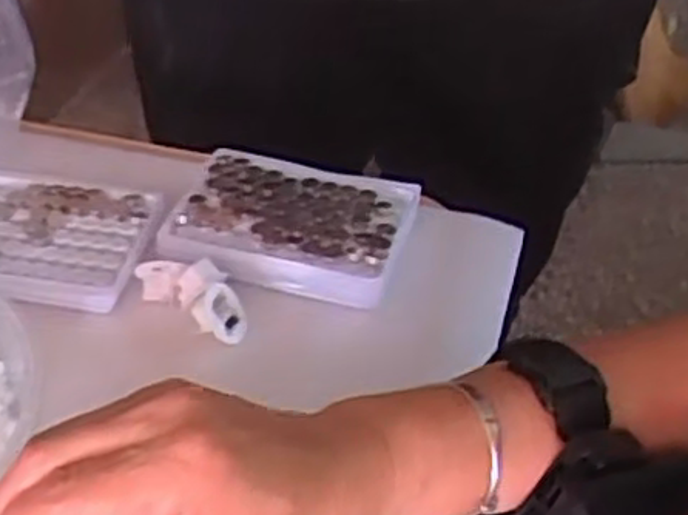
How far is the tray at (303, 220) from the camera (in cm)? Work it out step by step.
Edges: (176, 203), (402, 249)
Physical size ~ 13.1 cm
Size in the image = sqrt((402 - 176)**2 + (249 - 203)**2) = 231 px
Focal length ~ 1020 px
Depth = focal length * physical size / size in the image = 1020 * 13.1 / 231 = 57.8 cm
